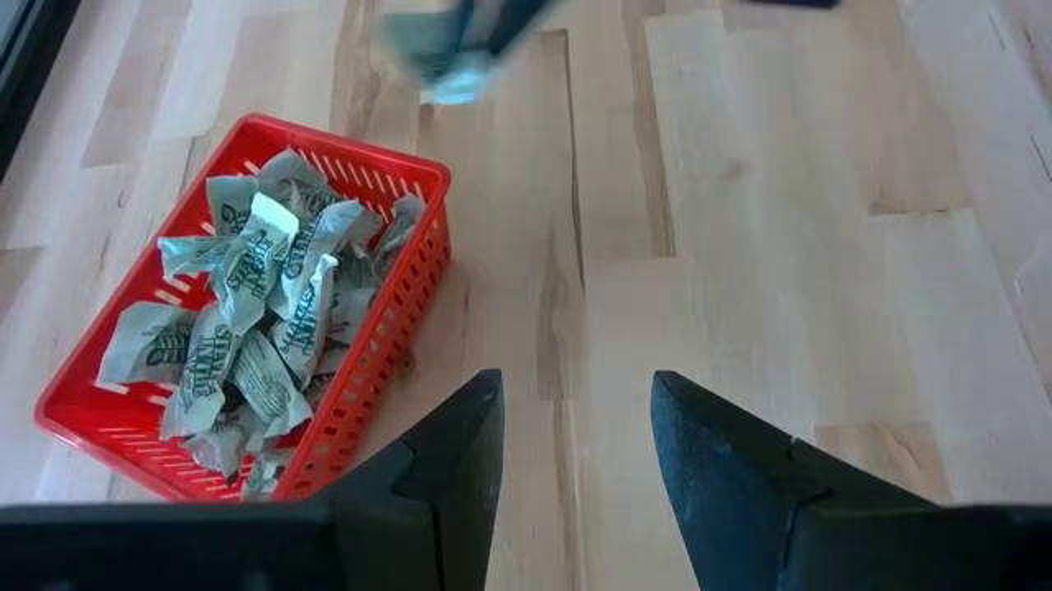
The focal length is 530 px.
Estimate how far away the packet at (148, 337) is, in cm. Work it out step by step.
Actual span ≈ 3.2 cm
Endpoints: (139, 380), (157, 302)
Span in pixels = √((157 − 139)² + (380 − 302)²) = 80 px
Distance from the camera = focal length × actual span ÷ span in pixels = 530 × 3.2 ÷ 80 = 21.2 cm
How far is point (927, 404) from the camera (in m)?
0.206
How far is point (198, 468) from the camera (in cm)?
19.7
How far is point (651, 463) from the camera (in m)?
0.213
